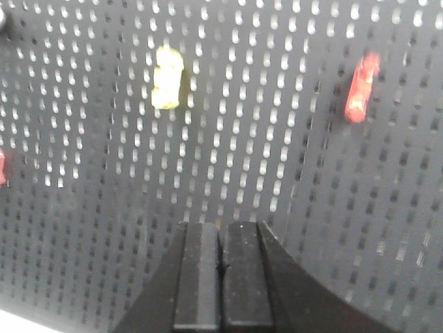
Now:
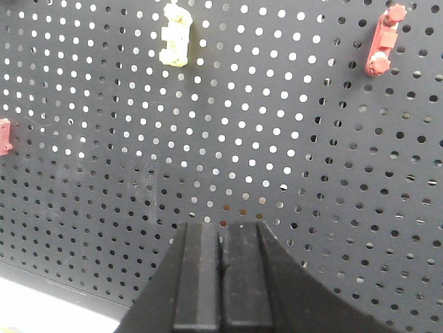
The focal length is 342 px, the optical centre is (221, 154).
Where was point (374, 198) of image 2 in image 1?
[355, 236]
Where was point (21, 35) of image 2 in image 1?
[19, 74]
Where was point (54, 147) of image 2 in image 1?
[47, 181]
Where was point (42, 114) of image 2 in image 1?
[36, 150]
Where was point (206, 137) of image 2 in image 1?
[195, 175]
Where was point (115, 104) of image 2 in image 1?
[109, 141]
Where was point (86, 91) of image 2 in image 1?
[80, 129]
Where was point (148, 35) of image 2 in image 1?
[141, 78]
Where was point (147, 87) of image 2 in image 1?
[139, 126]
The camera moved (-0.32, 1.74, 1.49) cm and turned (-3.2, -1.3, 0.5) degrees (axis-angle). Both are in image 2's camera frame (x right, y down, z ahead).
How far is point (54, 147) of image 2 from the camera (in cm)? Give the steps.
In image 1: (47, 181)
Lens distortion: small
With the camera's turn undone = (47, 181) rotated by (3.2, 1.3, -0.5) degrees = (57, 163)
Shift in y = 163 - 147 = 16 px
Pixels from centre = 163 - 154 = 9 px
Depth = (focal length × move down - pixels from centre × move ahead) / shift = (342 × 1.74 - 9 × 1.49) / 16 = (595.08 - 13.41) / 16 = 581.67 / 16 = 36.4 cm
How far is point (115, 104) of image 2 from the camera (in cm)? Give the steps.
In image 1: (109, 141)
Lens distortion: small
With the camera's turn undone = (109, 141) rotated by (3.2, 1.3, -0.5) degrees = (117, 123)
Shift in y = 123 - 104 = 19 px
Pixels from centre = 123 - 154 = -31 px
Depth = (focal length × move down - pixels from centre × move ahead) / shift = (342 × 1.74 - (-31) × 1.49) / 19 = (595.08 - (-46.19)) / 19 = 641.27 / 19 = 33.8 cm
